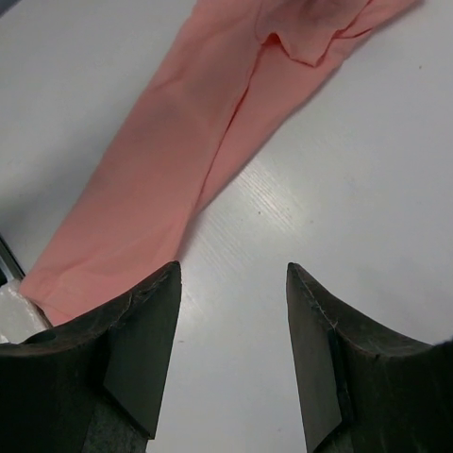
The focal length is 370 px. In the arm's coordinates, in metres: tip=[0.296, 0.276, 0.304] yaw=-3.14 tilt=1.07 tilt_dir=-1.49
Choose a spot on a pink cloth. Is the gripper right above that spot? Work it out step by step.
Pink cloth: at (244, 60)
Going straight down, the gripper lands at: (278, 288)
Error right in the image ≈ -0.040 m
Error up in the image ≈ 0.296 m
Image right, in the arm's axes = (cos(yaw), sin(yaw)) = (cos(-3.14), sin(-3.14)) = (-1.000, -0.002)
Image up, in the arm's axes = (-sin(yaw), cos(yaw)) = (0.002, -1.000)
Move = error right × image right + error up × image up = -0.040 × (-1.000, -0.002) + 0.296 × (0.002, -1.000) = (0.041, -0.296) m
Goal = tip + move = (0.296, 0.276) + (0.041, -0.296) = (0.337, -0.020) m
Length of the move = √(0.041² + (-0.296)²) = 0.299 m
Lined up (within 0.02 m)? 0.299 ≥ 0.02, so no
